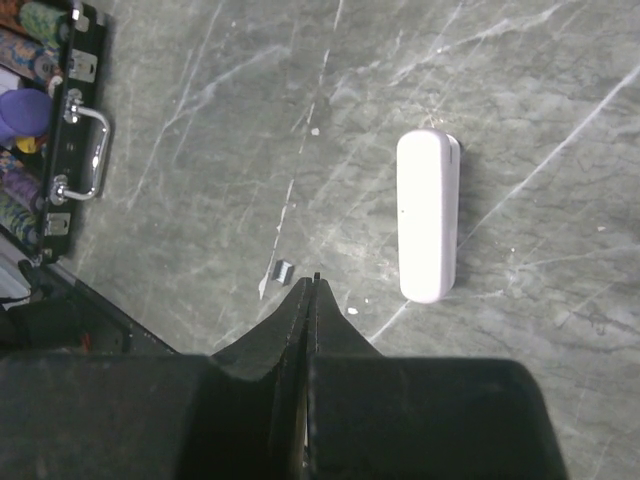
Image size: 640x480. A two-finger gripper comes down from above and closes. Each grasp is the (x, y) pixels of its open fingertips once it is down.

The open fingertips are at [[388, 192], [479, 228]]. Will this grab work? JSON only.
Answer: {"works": true}

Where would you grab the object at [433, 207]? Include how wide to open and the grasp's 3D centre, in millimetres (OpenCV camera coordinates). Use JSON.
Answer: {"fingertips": [[394, 216], [473, 218]], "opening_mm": 51, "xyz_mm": [67, -13, 251]}

